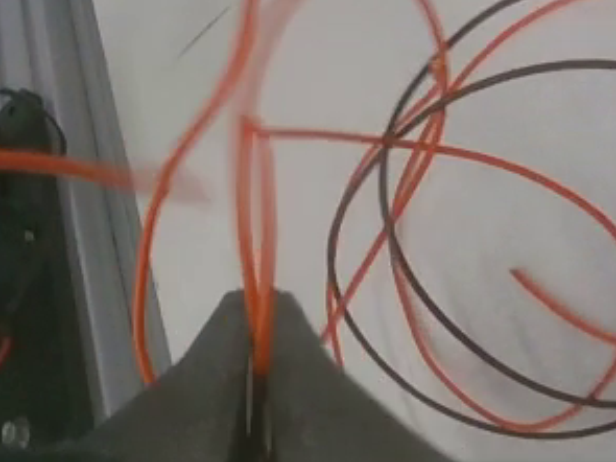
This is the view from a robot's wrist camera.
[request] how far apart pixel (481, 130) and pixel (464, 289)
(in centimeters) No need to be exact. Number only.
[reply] 5
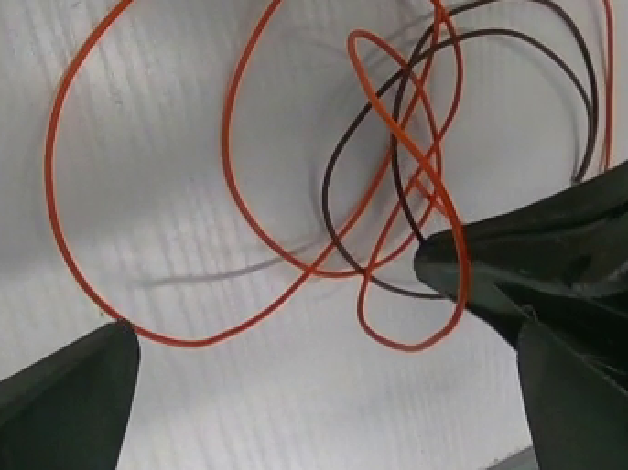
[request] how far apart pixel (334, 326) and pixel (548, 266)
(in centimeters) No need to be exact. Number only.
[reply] 10
